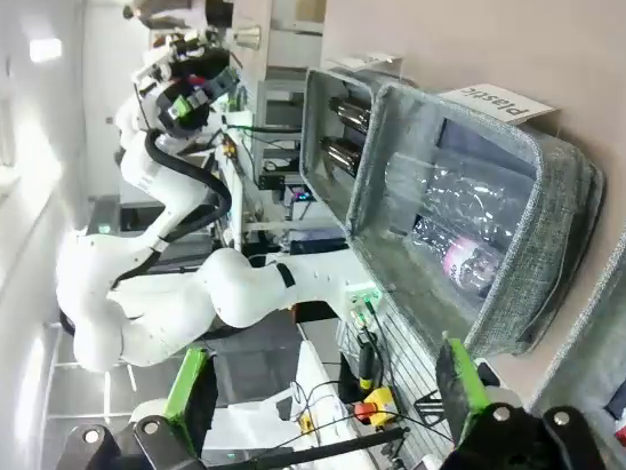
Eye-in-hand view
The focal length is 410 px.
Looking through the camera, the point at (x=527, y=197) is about 379 mm away.
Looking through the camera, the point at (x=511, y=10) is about 367 mm away.
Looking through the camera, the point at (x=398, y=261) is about 526 mm away.
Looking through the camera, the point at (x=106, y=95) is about 4675 mm away.
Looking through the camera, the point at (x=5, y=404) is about 1969 mm away.
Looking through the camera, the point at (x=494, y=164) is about 419 mm away.
